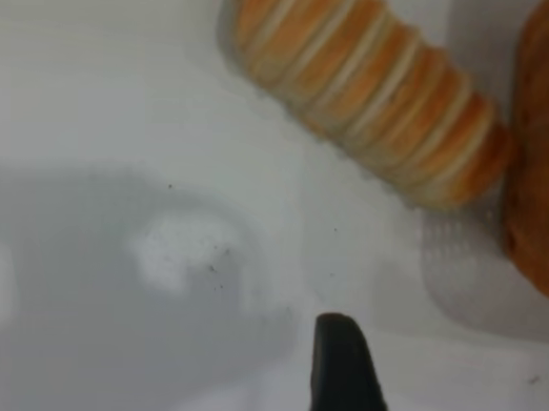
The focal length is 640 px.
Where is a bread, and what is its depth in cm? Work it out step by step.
Location: (321, 42)
Opposite edges: (320, 136), (413, 28)
Size in pixels = sqrt((413 - 320)**2 + (136 - 28)**2) = 143 px
Physical size ~ 5.5 cm
Depth = focal length * physical size / size in pixels = 640 * 5.5 / 143 = 24.6 cm
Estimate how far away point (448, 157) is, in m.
0.252
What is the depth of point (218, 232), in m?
0.266
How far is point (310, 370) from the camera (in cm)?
10.3
